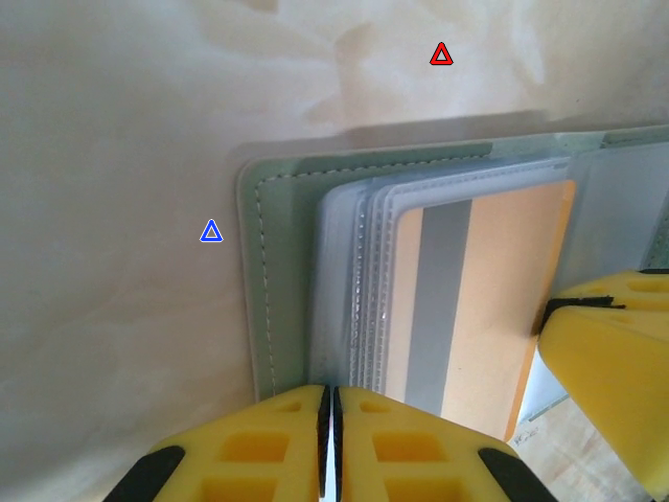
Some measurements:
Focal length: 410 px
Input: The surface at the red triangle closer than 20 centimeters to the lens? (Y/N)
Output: Y.
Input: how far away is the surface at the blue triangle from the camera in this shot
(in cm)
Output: 7.2
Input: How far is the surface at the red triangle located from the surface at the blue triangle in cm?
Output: 5.7
